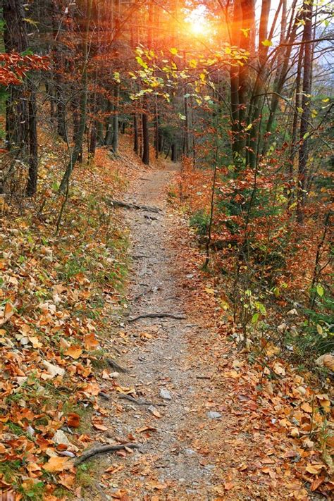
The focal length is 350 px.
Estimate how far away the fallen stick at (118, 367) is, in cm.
519.9
